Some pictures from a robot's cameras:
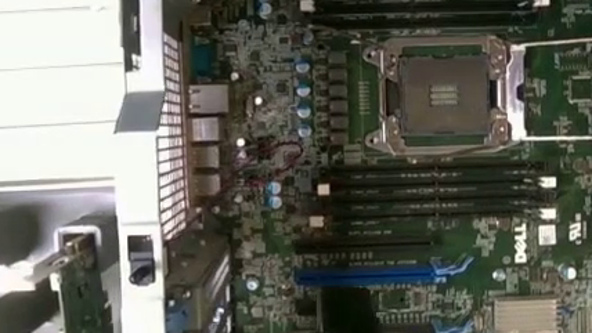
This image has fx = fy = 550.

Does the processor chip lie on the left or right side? right
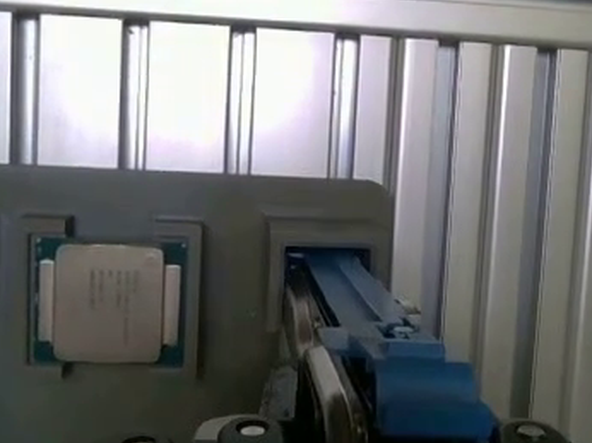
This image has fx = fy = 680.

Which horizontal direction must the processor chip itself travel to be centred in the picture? right
